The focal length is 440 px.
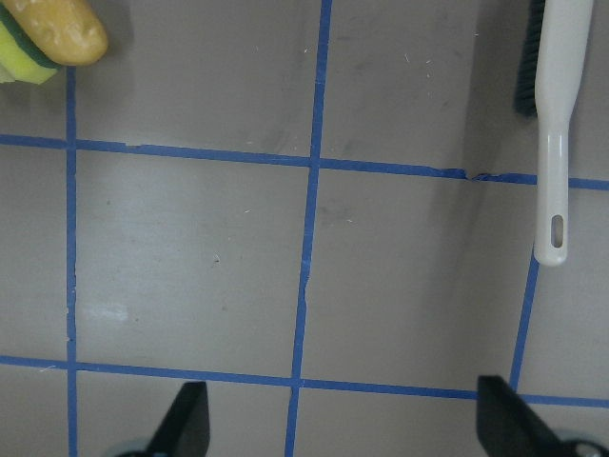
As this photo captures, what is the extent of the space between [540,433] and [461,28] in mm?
406

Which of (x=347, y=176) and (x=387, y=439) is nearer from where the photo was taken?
(x=347, y=176)

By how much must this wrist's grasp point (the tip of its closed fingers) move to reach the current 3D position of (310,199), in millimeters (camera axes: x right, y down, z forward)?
(-7, -89, 290)

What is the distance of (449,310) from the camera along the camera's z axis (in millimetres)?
471

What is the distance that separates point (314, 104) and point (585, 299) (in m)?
0.35

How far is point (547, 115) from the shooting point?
0.38 meters

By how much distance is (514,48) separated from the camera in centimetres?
42.5

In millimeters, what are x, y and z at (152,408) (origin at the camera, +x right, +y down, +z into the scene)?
(-171, 200, 493)

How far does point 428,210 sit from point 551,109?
0.14 meters

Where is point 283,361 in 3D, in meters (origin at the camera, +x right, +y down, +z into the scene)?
(-0.025, 0.143, 0.482)

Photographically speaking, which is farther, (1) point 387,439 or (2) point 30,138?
(1) point 387,439

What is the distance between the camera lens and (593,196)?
17.72 inches

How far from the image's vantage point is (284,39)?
0.42 m

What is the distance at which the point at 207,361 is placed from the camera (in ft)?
1.58

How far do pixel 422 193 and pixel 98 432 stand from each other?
1.459 feet

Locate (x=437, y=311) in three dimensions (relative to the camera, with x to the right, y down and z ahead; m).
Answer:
(0.140, 0.087, 0.472)

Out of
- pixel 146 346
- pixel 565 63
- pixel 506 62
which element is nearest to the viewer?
pixel 565 63

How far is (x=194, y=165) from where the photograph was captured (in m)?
0.45

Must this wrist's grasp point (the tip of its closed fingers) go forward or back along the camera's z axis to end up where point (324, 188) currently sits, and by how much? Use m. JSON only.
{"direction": "forward", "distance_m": 0.288}

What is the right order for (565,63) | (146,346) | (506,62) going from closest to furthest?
(565,63) < (506,62) < (146,346)

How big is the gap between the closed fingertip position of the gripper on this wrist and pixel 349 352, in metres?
0.33

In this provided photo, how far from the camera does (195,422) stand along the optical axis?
0.429ft

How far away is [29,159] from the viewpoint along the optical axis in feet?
1.46

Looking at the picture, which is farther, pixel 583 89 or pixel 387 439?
pixel 387 439

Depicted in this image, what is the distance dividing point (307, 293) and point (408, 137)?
19.1 cm

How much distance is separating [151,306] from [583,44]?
0.48 meters

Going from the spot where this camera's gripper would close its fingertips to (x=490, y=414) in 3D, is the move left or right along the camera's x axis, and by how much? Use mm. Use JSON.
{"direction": "right", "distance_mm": 44}
